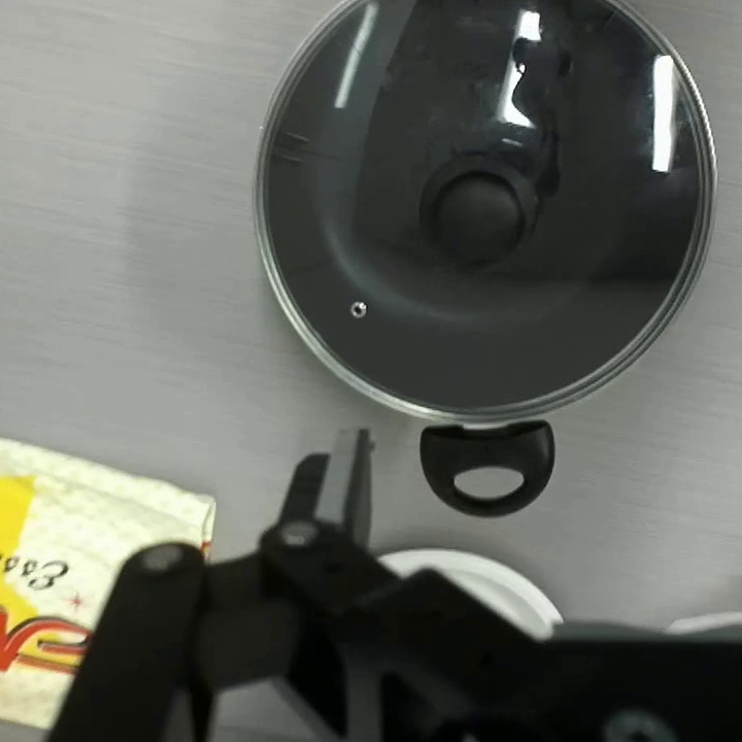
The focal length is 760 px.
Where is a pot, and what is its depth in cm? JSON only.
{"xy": [444, 459], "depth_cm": 47.2}
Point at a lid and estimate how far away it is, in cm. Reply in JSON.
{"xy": [483, 309], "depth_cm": 47.1}
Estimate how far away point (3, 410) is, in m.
0.607
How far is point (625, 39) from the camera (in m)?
0.377
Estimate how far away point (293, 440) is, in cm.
59.8
